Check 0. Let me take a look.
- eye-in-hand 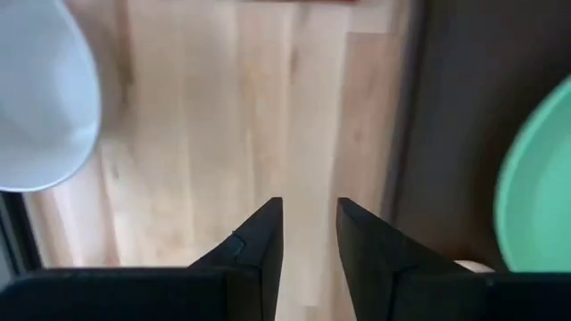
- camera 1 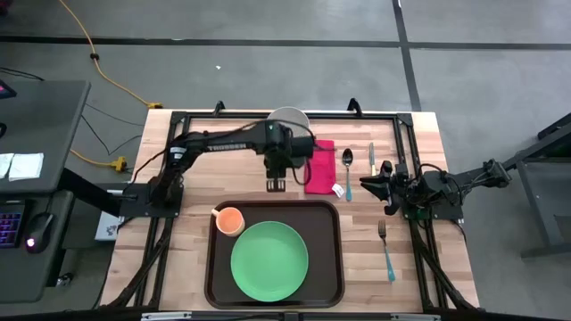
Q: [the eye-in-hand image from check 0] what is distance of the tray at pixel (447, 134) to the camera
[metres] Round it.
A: 0.24
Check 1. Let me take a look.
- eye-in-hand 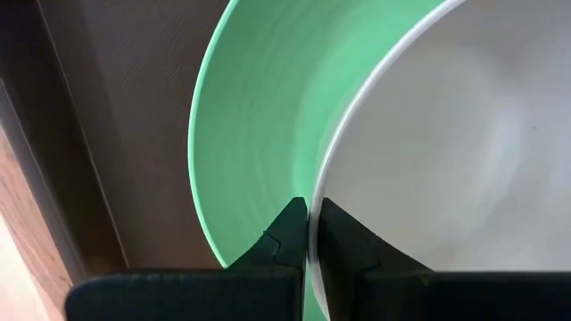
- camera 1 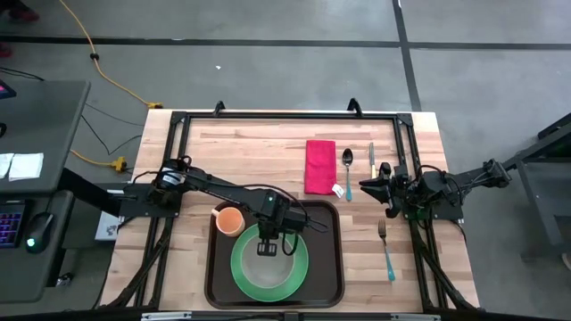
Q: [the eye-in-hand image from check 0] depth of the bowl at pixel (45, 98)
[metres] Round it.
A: 0.26
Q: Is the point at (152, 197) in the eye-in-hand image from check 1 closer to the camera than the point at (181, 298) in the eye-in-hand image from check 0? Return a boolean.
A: false
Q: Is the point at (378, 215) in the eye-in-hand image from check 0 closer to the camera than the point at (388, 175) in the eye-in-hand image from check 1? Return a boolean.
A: false
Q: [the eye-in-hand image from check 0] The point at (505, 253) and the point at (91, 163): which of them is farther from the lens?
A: point at (91, 163)
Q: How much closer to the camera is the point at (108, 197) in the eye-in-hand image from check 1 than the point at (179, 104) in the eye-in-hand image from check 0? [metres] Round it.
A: 0.08
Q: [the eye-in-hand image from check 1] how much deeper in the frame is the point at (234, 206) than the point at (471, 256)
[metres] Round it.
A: 0.03
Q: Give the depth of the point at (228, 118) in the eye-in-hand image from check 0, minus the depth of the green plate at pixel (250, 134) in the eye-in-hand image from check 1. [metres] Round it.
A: 0.10
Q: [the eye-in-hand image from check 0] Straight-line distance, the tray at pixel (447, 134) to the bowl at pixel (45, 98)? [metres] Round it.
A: 0.36
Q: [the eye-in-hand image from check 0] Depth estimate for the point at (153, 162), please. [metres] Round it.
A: 0.28
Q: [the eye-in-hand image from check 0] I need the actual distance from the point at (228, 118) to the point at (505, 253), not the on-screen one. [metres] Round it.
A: 0.26
